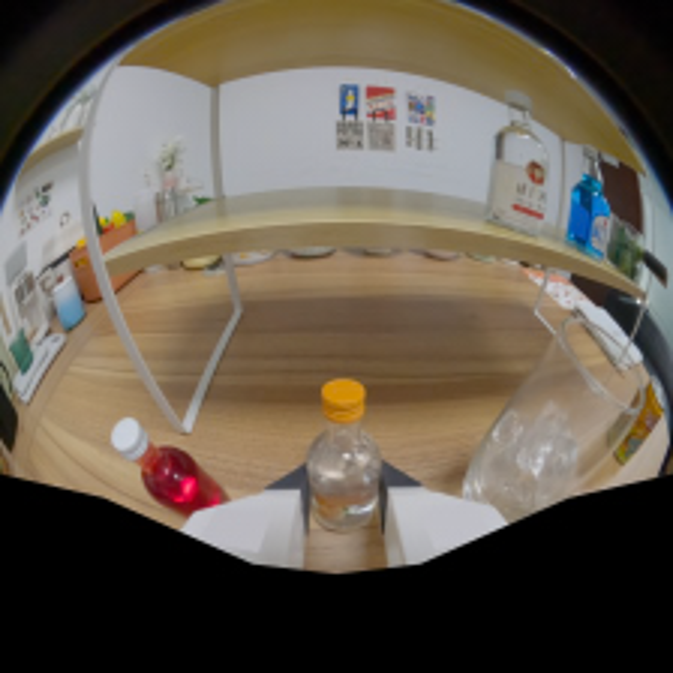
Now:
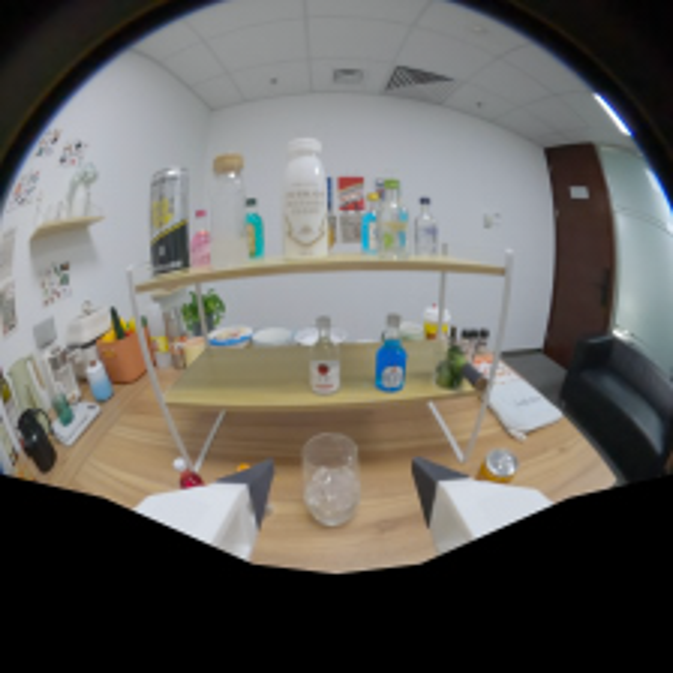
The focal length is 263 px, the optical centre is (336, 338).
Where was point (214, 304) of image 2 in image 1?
hidden
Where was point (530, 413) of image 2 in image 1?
[623, 346]
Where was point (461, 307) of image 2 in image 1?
hidden
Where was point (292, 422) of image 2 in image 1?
[362, 325]
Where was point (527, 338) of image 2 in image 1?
hidden
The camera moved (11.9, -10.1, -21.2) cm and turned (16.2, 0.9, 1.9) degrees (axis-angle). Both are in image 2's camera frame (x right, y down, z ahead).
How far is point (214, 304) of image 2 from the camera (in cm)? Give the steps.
Same point in image 1: hidden, so can't triangulate
Depth ≈ 142.6 cm
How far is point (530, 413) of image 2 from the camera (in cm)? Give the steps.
Same point in image 1: (623, 346)
Lens distortion: too large to triangulate
Depth ≈ 45.3 cm
